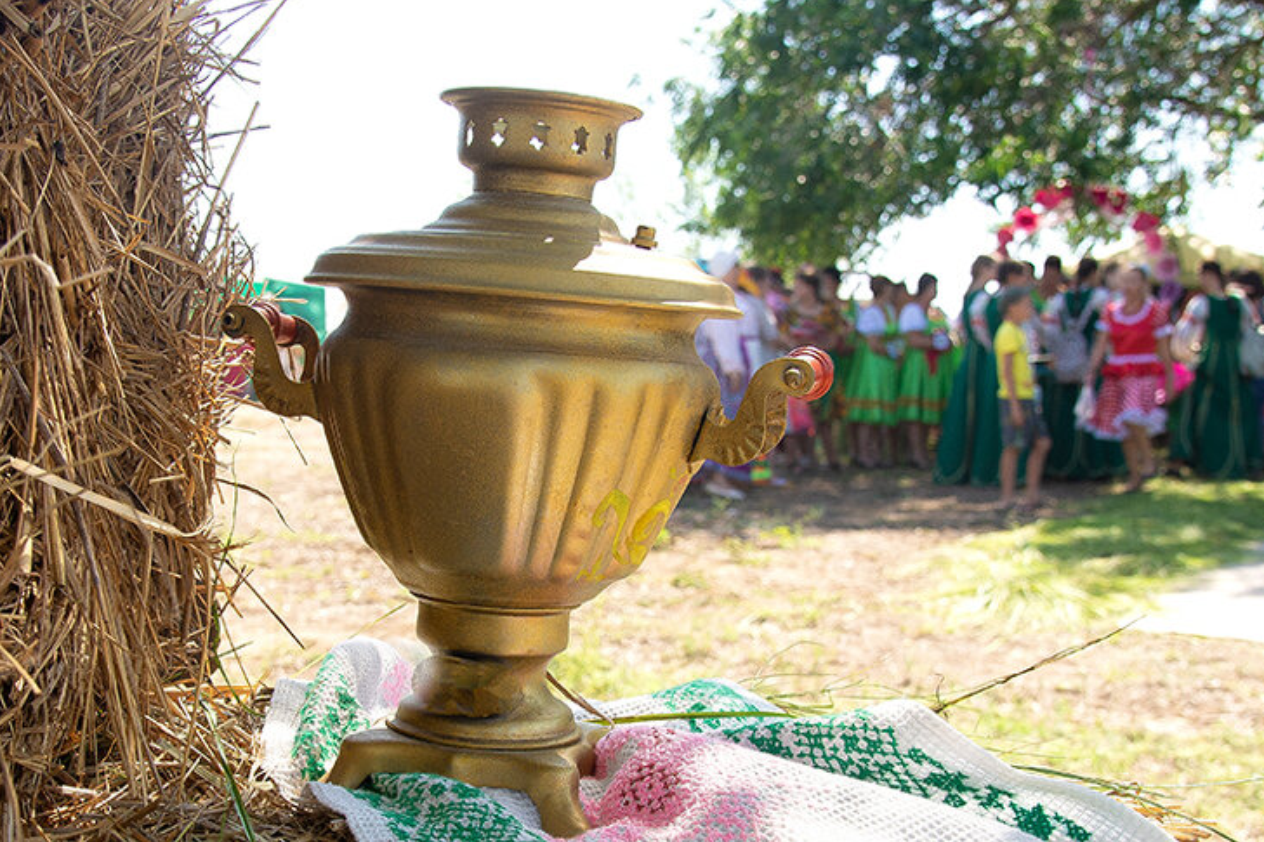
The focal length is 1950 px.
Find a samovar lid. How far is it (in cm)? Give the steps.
Position in the image: (530, 217)
Endpoints: (325, 252), (730, 292)
Span in pixels = √((730 - 325)² + (292 - 252)²) = 407 px
Actual span ≈ 23.3 cm
Distance = focal length × actual span / span in pixels = 1950 × 23.3 / 407 = 111.6 cm
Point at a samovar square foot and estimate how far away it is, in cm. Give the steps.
Position in the image: (480, 771)
Endpoints: (339, 754), (577, 785)
Span in pixels = √((577 - 339)² + (785 - 754)²) = 240 px
Actual span ≈ 14.5 cm
Distance = focal length × actual span / span in pixels = 1950 × 14.5 / 240 = 117.8 cm
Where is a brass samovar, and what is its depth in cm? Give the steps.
Position in the image: (513, 431)
Endpoints: (478, 782), (544, 94)
Span in pixels = √((544 - 478)² + (782 - 94)²) = 691 px
Actual span ≈ 39.8 cm
Distance = focal length × actual span / span in pixels = 1950 × 39.8 / 691 = 112.3 cm
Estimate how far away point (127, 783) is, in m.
1.125
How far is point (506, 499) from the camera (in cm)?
111.2
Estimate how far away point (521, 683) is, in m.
1.197
